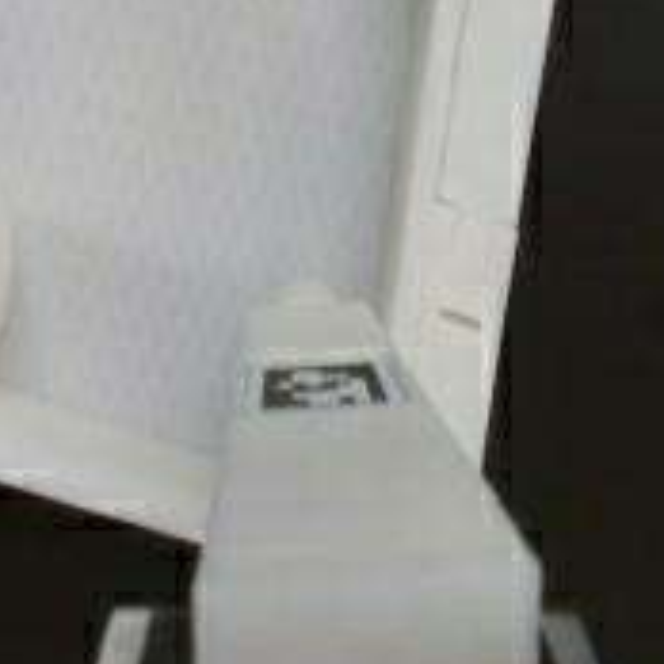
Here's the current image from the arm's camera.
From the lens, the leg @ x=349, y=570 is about 6.0 centimeters away.
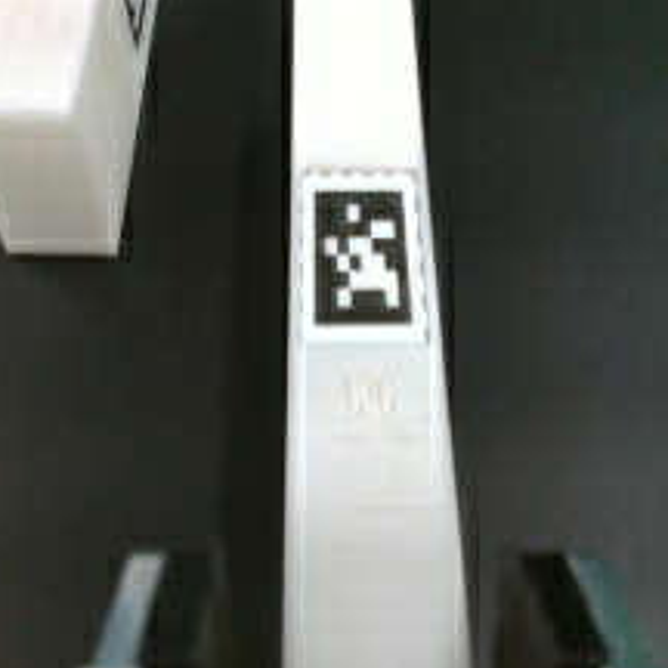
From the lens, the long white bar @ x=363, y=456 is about 8.8 centimeters away.
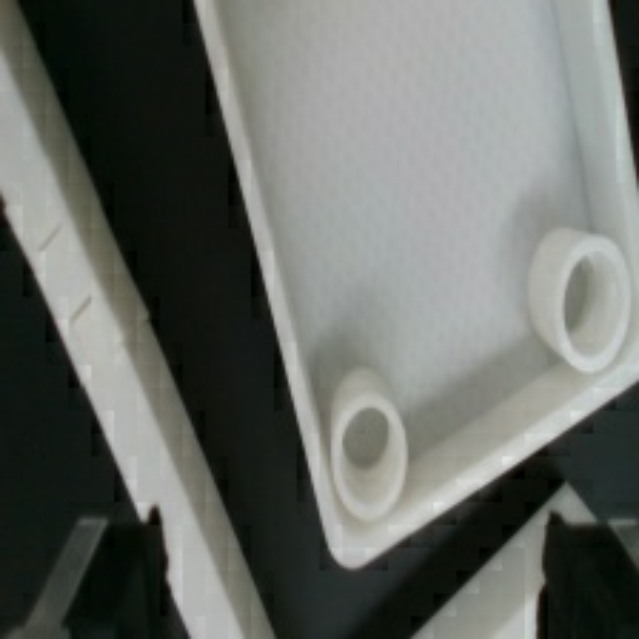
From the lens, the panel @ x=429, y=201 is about 21.2 centimeters away.
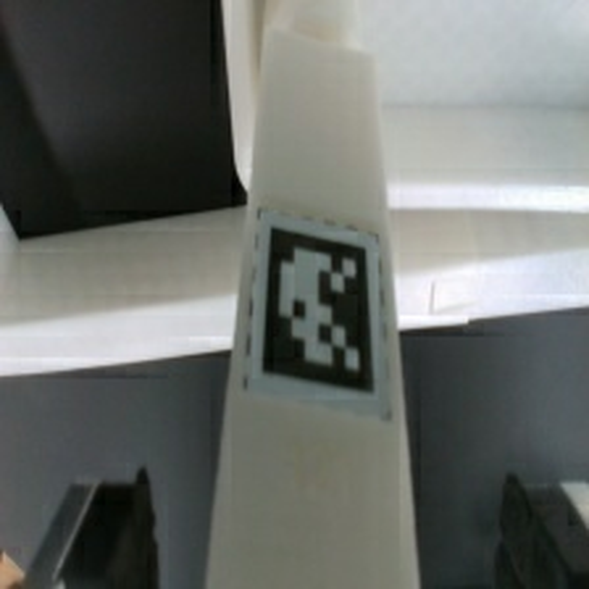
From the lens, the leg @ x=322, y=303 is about 8.1 centimeters away.
